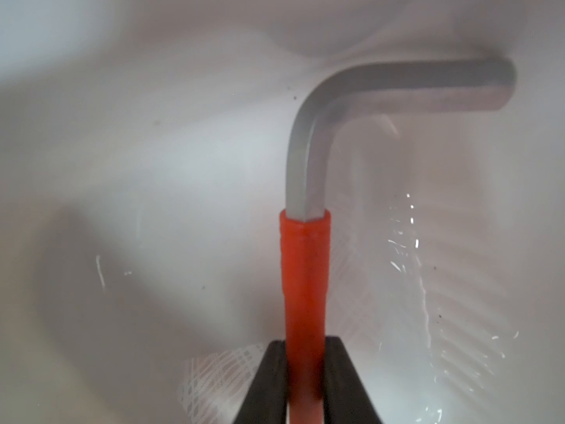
Looking at this wrist-camera photo, should the end effector go up or down to be pointed right at the hex key near (306,271)? -> up
Where along the depth axis is the hex key near (306,271), counting from the camera? No need to be exact. -> roughly 7 cm
